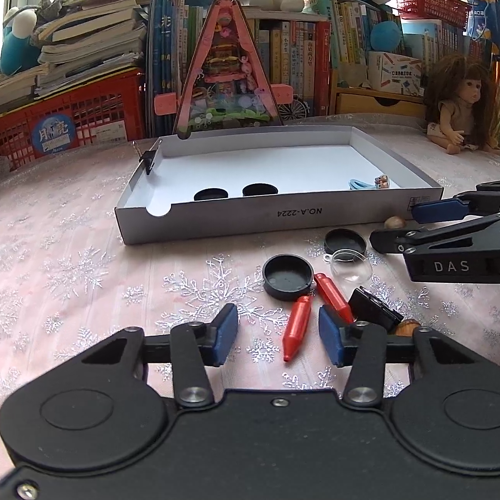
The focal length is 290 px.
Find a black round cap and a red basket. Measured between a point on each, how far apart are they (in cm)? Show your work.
Black round cap: at (287, 274), depth ≈ 19.8 cm
Red basket: at (111, 100), depth ≈ 40.1 cm
Gap in the image plane ≈ 40.8 cm
Depth gap = 40.1 - 19.8 = 20.3 cm
Distance = √(gap in the image plane² + depth gap²) = √(40.8² + 20.3²) = 45.6 cm
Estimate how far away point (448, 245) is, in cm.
14.1
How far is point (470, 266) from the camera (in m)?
0.12
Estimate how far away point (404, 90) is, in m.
0.56
